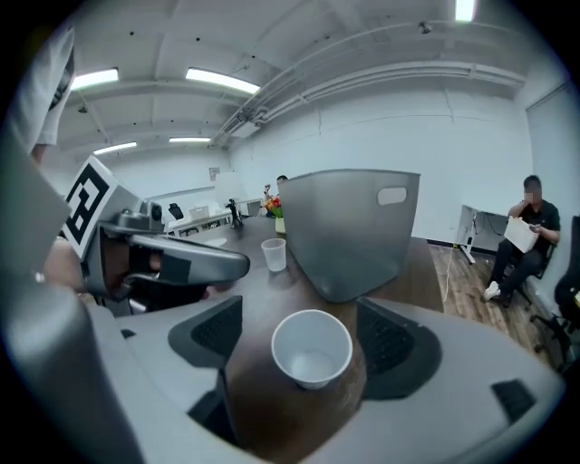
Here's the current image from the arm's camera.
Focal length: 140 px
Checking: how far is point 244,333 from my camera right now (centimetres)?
About 19.1 cm.
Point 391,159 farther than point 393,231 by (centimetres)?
About 167.0 cm.
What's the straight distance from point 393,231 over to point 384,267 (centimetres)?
About 7.8 cm.
